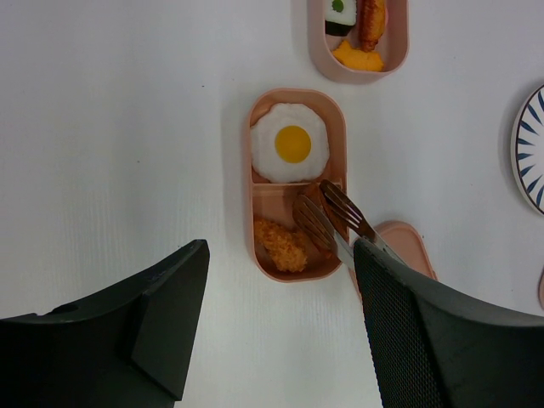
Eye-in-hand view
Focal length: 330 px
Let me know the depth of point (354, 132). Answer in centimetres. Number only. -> 38
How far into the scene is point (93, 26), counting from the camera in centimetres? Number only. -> 31
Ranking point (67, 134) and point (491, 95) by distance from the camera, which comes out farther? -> point (491, 95)
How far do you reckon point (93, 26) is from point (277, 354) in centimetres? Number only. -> 38
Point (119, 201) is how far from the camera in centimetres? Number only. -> 32
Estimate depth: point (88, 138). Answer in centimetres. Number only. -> 31
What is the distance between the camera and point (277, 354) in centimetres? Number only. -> 36
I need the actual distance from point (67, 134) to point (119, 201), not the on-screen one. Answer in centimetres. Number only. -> 8
